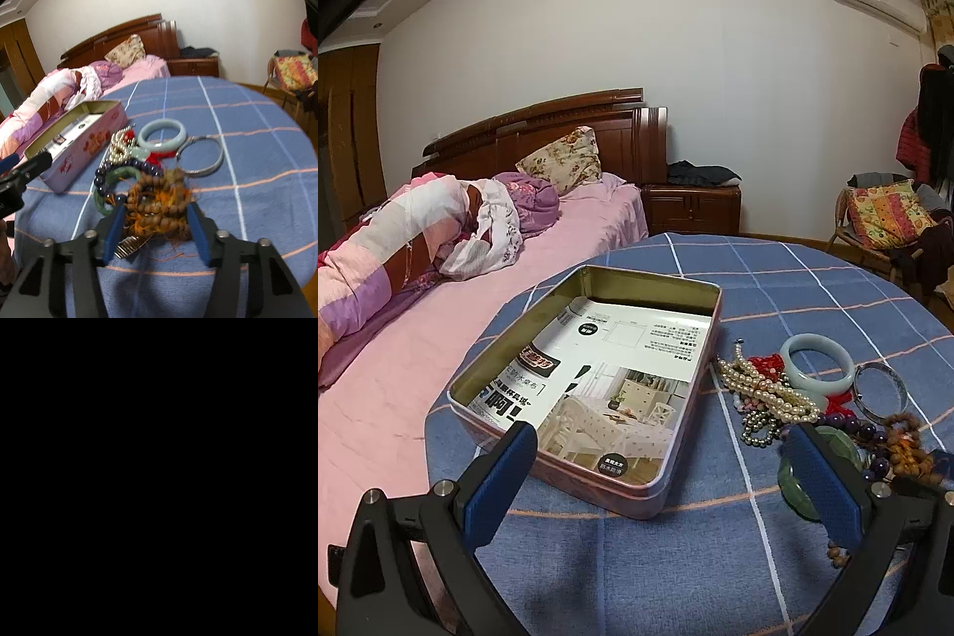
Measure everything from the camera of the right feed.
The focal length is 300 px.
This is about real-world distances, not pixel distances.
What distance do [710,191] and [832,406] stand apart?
1517mm

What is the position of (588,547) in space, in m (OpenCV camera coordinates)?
(-0.029, 0.125, 0.129)

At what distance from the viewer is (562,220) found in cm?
118.1

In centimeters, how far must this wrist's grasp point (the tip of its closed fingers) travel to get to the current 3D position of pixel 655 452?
7.1

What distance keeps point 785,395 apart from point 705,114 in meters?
1.930

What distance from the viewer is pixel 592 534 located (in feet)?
0.449

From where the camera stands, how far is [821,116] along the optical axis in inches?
53.82

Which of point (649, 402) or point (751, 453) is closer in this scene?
point (751, 453)

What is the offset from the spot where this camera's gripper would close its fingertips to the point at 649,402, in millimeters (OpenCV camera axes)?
(-1, 20, 91)

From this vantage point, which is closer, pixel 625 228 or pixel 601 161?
pixel 625 228

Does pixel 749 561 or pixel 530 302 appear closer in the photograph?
pixel 749 561

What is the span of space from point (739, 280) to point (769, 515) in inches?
10.95

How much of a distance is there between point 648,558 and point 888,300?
40.5 cm

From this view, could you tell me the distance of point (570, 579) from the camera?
11.2cm

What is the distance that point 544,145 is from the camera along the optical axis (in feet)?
5.132

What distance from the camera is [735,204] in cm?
147.6

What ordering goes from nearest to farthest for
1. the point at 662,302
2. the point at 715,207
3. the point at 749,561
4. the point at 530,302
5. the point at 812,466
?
the point at 812,466, the point at 749,561, the point at 662,302, the point at 530,302, the point at 715,207

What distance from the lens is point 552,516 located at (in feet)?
0.479

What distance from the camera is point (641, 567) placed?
0.119 m

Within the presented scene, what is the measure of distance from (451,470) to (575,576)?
0.116m

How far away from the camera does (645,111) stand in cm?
145.3

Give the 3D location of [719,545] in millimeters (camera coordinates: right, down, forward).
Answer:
(44, 125, 127)

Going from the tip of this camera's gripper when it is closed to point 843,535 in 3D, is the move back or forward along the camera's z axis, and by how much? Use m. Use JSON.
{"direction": "back", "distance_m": 0.079}

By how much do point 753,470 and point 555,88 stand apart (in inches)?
87.08

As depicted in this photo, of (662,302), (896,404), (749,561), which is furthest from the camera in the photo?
(662,302)

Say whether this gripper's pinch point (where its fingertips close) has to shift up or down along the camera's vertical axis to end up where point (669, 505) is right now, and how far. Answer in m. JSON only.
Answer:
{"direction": "down", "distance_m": 0.068}

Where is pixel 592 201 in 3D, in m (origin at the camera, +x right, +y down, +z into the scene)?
(-0.214, -0.561, 1.368)
